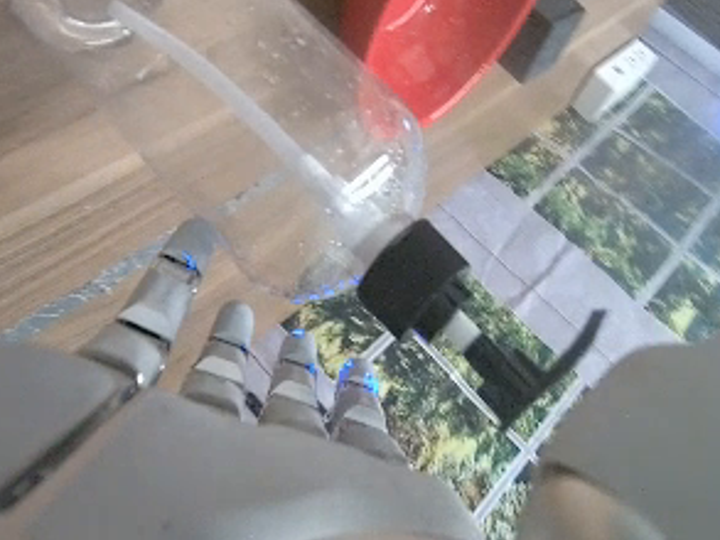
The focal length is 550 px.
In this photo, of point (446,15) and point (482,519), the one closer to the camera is point (446,15).
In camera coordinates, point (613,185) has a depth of 79.8 cm.
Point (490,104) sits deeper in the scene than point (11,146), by 35.8 cm.
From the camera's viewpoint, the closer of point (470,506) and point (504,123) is point (470,506).
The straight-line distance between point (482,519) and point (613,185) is 48.9 cm.
